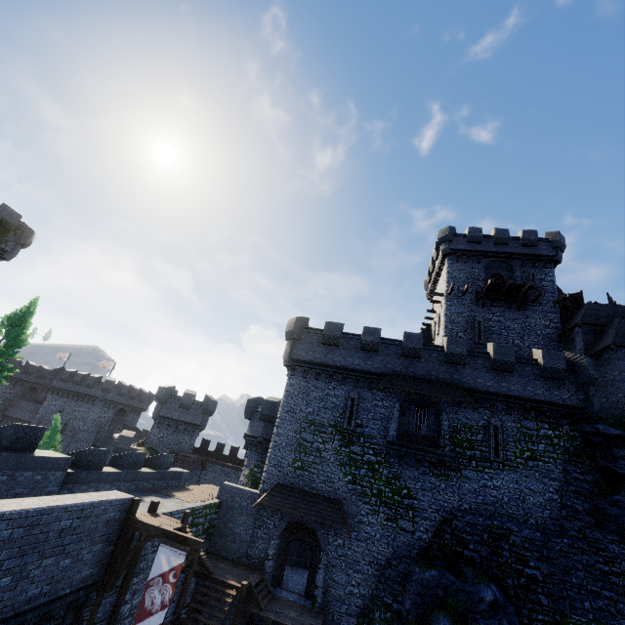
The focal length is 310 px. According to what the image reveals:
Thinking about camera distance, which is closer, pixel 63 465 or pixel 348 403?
pixel 63 465

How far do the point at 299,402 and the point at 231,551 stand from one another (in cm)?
989

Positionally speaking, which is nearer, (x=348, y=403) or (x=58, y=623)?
(x=58, y=623)

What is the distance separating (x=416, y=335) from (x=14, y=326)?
112 ft

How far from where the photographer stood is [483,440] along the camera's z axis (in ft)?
65.9

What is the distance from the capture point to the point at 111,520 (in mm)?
11414

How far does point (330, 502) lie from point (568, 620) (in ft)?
41.8

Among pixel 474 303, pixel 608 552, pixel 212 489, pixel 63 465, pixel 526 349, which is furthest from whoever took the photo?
pixel 474 303

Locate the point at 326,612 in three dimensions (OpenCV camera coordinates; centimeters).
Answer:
(80, 1691, 1759)

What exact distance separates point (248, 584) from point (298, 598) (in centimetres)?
409

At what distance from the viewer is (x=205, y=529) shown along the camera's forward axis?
19.2 meters

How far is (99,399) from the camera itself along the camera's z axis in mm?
46812

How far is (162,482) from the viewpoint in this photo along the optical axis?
794 inches

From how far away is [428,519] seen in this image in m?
18.8

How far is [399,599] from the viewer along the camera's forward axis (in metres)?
16.7

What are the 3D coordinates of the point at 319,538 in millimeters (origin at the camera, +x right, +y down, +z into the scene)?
(449, 13858, 19156)

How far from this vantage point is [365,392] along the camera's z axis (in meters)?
22.7

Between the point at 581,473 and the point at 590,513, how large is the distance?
2023 mm

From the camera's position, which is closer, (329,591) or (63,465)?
(63,465)

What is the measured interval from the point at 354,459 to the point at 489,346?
40.7 ft

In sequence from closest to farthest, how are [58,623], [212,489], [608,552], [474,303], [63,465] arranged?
1. [58,623]
2. [63,465]
3. [608,552]
4. [212,489]
5. [474,303]

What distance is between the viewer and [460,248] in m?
32.5

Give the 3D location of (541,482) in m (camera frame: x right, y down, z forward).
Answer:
(13.66, 10.16, 18.64)
